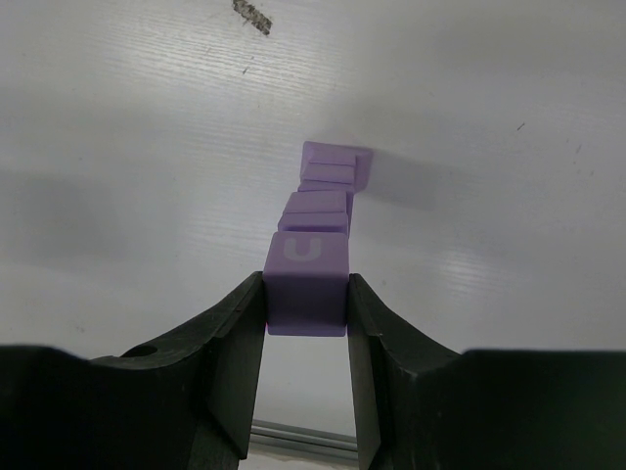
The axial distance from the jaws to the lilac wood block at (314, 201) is 2.0 in.
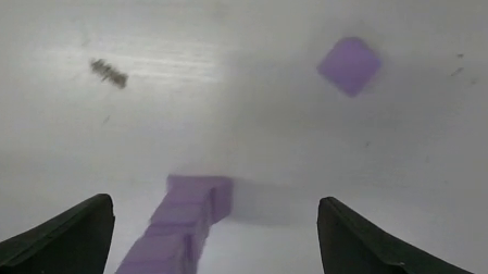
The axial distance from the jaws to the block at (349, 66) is 5.7 in.
